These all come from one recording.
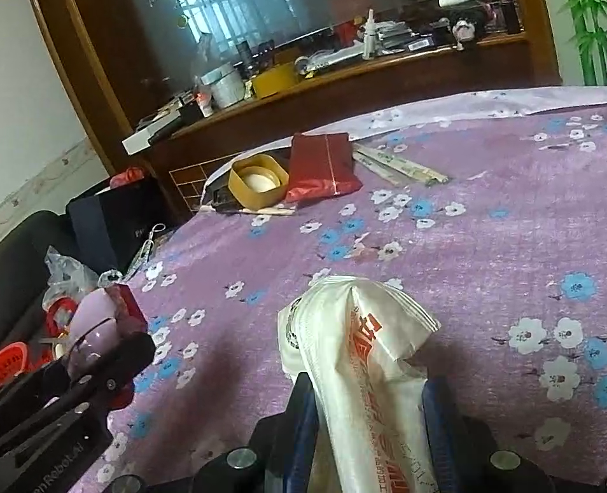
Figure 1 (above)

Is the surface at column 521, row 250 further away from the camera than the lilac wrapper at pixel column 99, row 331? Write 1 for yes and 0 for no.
1
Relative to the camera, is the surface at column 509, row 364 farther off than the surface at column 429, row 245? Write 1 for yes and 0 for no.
0
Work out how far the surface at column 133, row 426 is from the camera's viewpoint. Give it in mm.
around 267 mm
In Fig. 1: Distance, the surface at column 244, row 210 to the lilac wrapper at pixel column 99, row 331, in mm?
around 337 mm
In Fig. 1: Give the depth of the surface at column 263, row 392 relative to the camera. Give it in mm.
around 244 mm
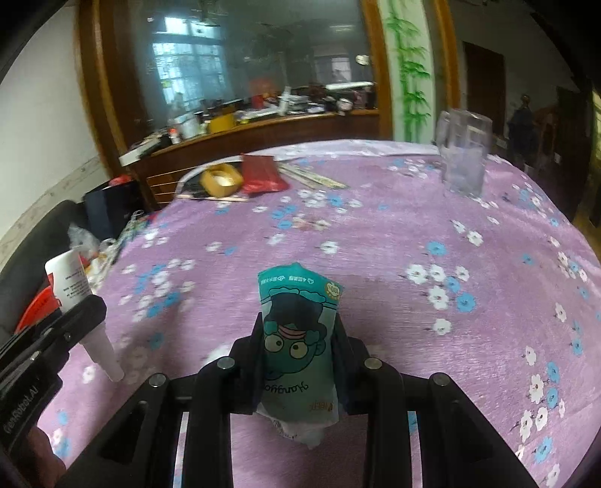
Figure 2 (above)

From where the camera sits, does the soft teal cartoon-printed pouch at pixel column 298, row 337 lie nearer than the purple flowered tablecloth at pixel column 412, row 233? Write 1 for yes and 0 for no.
1
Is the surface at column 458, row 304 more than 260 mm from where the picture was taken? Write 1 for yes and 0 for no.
0
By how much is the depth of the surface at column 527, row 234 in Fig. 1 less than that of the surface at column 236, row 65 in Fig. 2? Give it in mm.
406 mm
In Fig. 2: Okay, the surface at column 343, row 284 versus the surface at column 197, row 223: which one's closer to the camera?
the surface at column 343, row 284
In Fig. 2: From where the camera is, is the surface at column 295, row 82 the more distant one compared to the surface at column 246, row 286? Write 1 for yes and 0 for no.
1
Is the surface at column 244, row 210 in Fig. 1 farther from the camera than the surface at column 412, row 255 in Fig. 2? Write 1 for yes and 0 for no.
1
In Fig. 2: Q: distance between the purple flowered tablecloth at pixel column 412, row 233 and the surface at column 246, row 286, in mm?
around 212 mm
